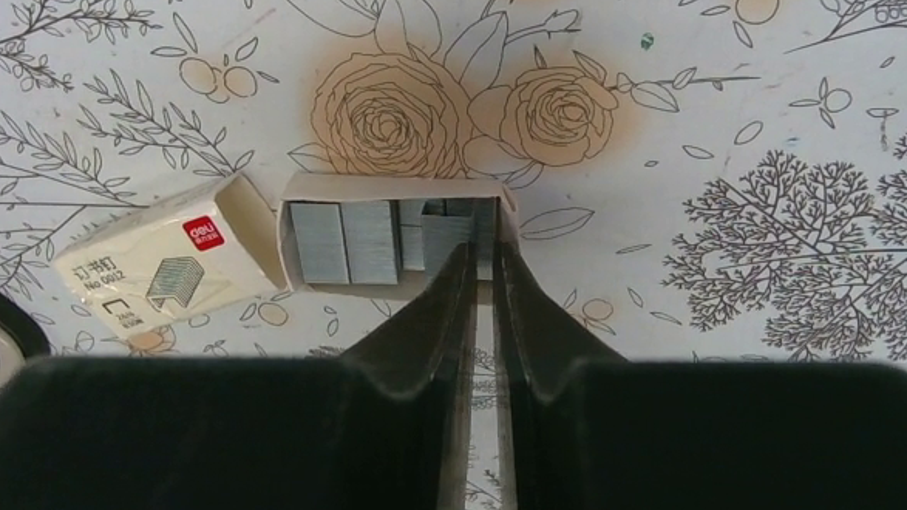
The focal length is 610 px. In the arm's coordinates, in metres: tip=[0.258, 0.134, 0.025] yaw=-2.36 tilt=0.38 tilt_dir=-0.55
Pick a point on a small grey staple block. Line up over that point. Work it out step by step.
Small grey staple block: pixel (315, 221)
Going straight down, the gripper lands at: (486, 247)
Offset right in the image ≈ -0.043 m
Offset up in the image ≈ 0.005 m
Image right, in the arm's axes = (cos(yaw), sin(yaw)) = (cos(-2.36), sin(-2.36)) = (-0.710, -0.704)
Image up, in the arm's axes = (-sin(yaw), cos(yaw)) = (0.704, -0.710)
Move = offset right * image right + offset up * image up = -0.043 * (-0.710, -0.704) + 0.005 * (0.704, -0.710) = (0.034, 0.027) m
Goal = tip + move = (0.258, 0.134) + (0.034, 0.027) = (0.292, 0.161) m
Distance to move = sqrt(0.034^2 + 0.027^2) = 0.043 m
Lined up to begin with (within 0.02 m)? 0.043 >= 0.02, so no
